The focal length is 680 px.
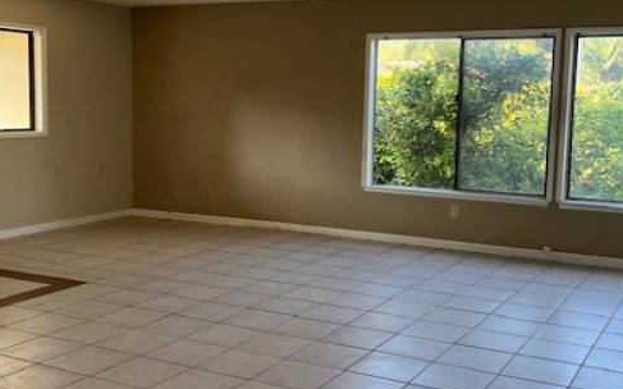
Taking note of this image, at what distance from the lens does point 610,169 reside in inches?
227

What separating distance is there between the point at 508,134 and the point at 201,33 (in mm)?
3520

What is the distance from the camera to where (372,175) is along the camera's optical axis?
22.5 feet

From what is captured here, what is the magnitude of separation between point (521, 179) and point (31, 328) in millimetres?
4168

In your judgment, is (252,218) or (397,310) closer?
(397,310)

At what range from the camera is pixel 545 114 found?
5.99 metres

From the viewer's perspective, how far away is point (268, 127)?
286 inches

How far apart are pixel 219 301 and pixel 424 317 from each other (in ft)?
4.50

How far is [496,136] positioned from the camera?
622 cm

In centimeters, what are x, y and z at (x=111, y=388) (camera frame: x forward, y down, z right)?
(330, 90, -93)

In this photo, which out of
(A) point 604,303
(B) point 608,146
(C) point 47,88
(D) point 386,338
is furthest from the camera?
(C) point 47,88

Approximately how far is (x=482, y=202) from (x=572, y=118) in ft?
3.59

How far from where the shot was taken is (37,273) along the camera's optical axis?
213 inches

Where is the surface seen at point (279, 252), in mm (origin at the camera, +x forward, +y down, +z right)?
(6190, 517, -282)

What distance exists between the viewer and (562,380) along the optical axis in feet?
11.2

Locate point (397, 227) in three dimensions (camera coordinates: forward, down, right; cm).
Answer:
(671, 32, 84)

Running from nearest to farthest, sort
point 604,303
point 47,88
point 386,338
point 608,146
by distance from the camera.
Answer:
point 386,338 < point 604,303 < point 608,146 < point 47,88

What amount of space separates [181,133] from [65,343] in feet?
13.7

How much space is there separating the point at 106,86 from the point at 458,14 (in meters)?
3.94

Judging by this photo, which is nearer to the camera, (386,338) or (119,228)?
(386,338)

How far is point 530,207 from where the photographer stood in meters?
6.05

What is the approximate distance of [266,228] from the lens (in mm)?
7332

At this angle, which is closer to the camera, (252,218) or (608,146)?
(608,146)
